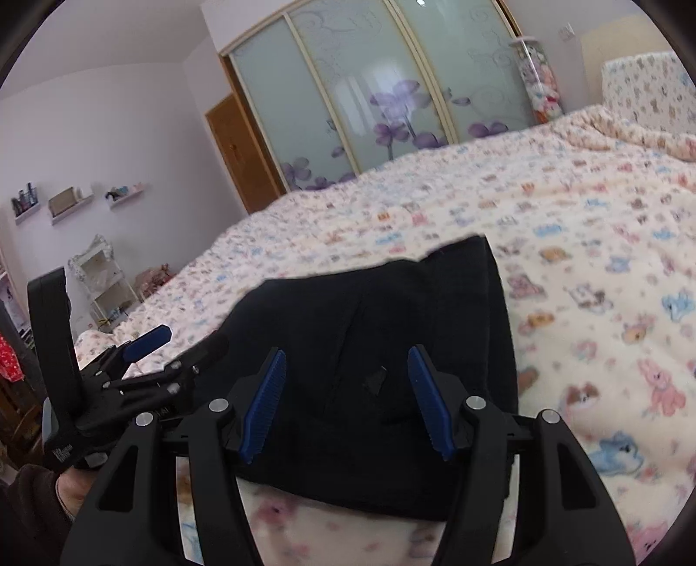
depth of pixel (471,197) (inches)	17.2
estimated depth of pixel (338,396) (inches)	6.5
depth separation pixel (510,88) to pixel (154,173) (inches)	31.0
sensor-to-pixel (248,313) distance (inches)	11.3
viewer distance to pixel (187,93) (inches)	94.7
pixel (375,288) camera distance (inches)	9.1
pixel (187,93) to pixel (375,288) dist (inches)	156.0
